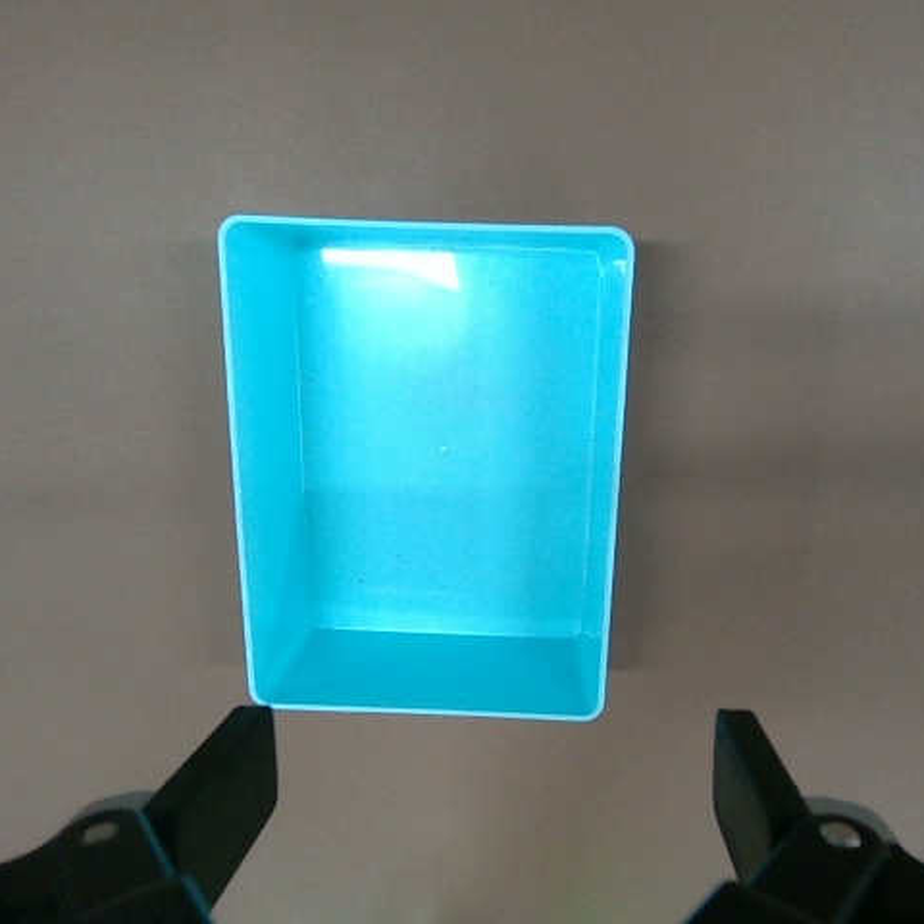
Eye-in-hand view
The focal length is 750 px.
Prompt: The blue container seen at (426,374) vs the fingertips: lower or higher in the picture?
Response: Higher.

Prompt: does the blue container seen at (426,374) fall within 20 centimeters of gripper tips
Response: Nope.

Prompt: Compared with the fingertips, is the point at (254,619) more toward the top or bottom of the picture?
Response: Top.

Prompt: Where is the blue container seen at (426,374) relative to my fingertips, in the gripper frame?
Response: Left by 7.5 centimeters, up by 9.9 centimeters and forward by 39.8 centimeters.

